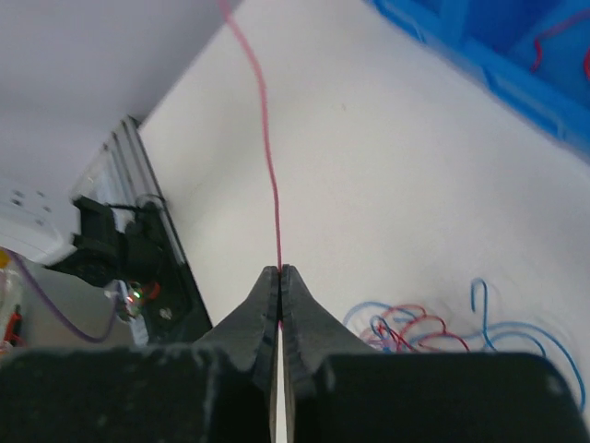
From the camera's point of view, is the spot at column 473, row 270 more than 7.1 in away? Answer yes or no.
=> Yes
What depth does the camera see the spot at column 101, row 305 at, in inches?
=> Roughly 23.7 in
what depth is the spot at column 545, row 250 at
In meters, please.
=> Roughly 0.297 m
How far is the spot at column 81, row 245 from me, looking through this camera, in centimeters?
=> Roughly 41.8 cm
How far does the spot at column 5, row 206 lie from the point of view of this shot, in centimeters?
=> Roughly 35.9 cm
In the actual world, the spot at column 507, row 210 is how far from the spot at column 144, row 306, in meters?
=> Roughly 0.447 m
